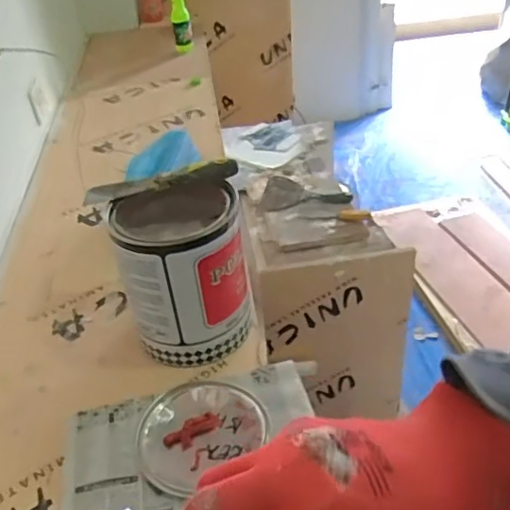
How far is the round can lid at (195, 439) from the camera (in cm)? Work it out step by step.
Opposite edges: (140, 473), (252, 394)
Physical span ≈ 16.0 cm
Span in pixels = √((252 − 140)² + (473 − 394)²) = 137 px
Focal length ≈ 560 px
Distance = focal length × physical span ÷ span in pixels = 560 × 16.0 ÷ 137 = 65.4 cm
